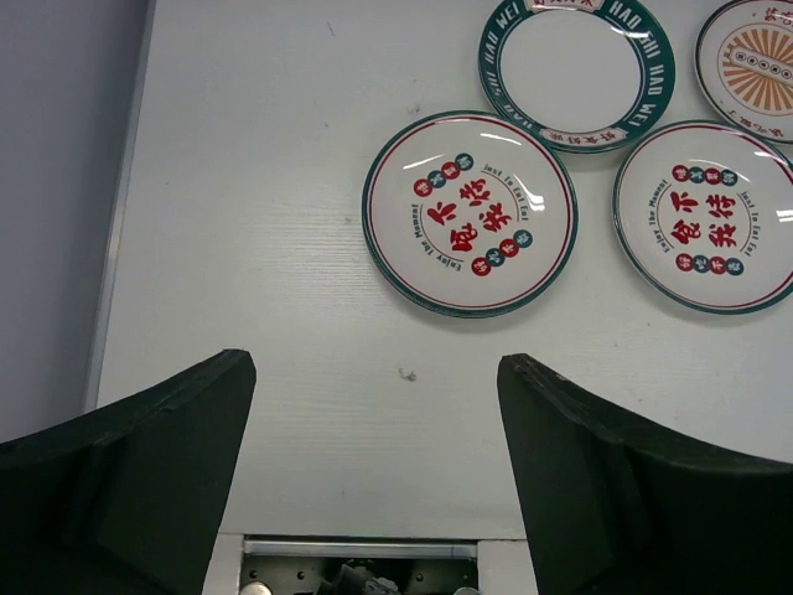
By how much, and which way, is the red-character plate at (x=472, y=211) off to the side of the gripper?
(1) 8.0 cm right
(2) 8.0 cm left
(1)
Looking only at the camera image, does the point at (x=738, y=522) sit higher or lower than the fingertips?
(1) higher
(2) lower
(2)
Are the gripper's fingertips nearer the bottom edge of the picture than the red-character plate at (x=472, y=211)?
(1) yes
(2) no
(1)
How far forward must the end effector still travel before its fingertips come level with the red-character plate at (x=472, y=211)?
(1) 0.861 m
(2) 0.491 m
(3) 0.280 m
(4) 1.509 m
(3)
